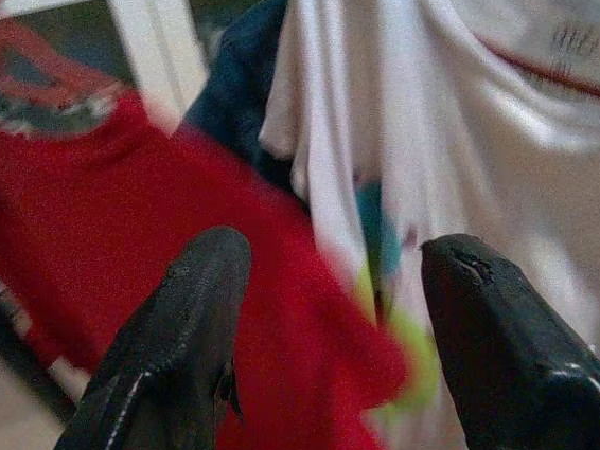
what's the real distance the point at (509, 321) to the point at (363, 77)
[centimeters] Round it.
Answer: 23
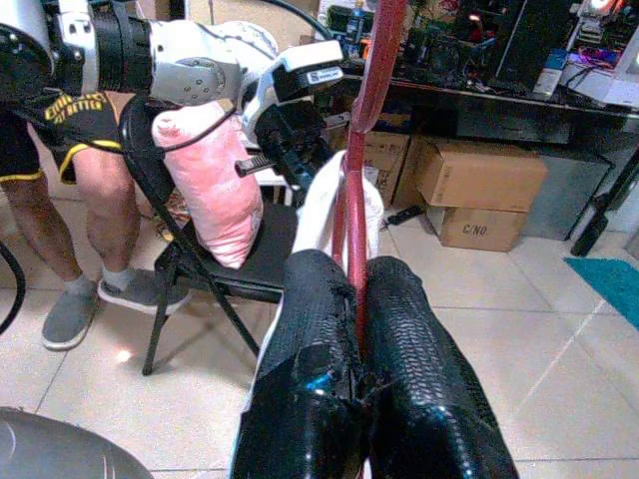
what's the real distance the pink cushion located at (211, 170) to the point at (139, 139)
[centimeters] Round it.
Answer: 15
